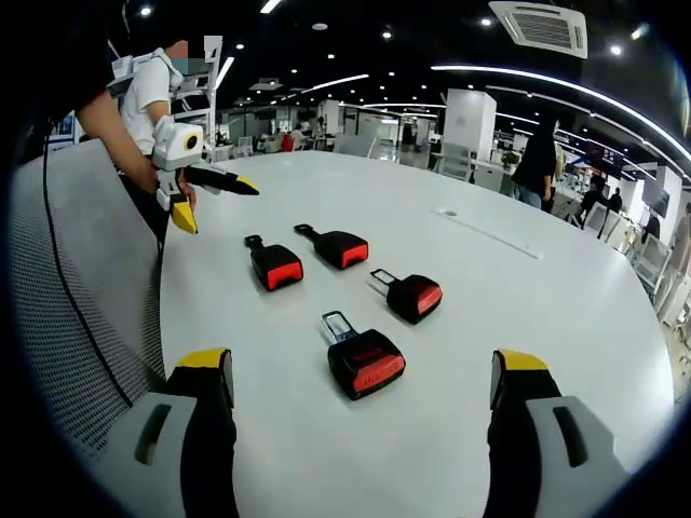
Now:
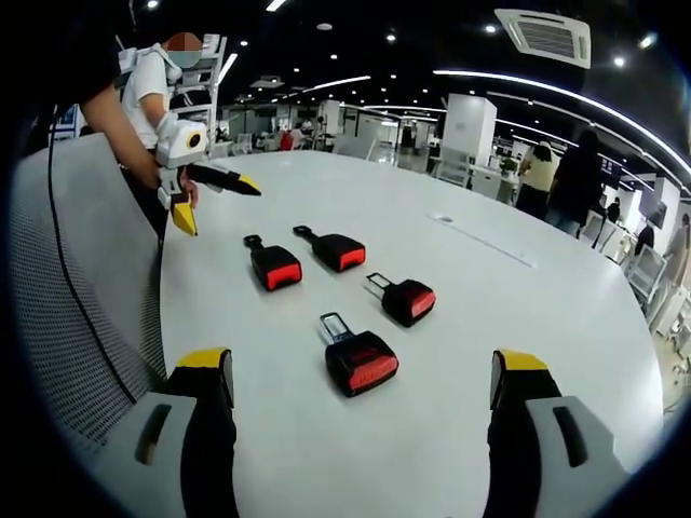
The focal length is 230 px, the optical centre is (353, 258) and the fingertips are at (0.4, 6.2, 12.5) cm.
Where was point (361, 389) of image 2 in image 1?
[366, 391]
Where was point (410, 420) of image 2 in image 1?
[417, 420]
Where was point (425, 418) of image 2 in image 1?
[433, 417]
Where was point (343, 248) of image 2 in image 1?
[346, 245]
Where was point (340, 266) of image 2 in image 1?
[343, 263]
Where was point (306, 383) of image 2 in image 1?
[308, 384]
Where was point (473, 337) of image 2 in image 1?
[479, 332]
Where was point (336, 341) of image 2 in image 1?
[339, 341]
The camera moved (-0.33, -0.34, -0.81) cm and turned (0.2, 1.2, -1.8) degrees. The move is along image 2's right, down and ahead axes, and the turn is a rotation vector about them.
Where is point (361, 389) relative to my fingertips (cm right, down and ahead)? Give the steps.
In image 1: (366, 391)
Lens distortion: too large to triangulate
Estimated depth ≈ 16.6 cm
Right of the camera ≈ 0.7 cm
Down from the camera ≈ 10.8 cm
From the fingertips = (right, down, depth) − fingertips = (0.7, 10.8, 16.6) − (0.4, 6.2, 12.5) = (0.3, 4.6, 4.1) cm
Would closing now pinch that exact spot? no
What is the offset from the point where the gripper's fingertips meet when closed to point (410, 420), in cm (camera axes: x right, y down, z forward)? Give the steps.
In image 1: (417, 420)
Lens distortion: too large to triangulate
Estimated depth ≈ 15.0 cm
Right of the camera ≈ 4.7 cm
Down from the camera ≈ 13.4 cm
From the fingertips = (right, down, depth) − fingertips = (4.7, 13.4, 15.0) − (0.4, 6.2, 12.5) = (4.3, 7.2, 2.5) cm
Would closing now pinch that exact spot? no
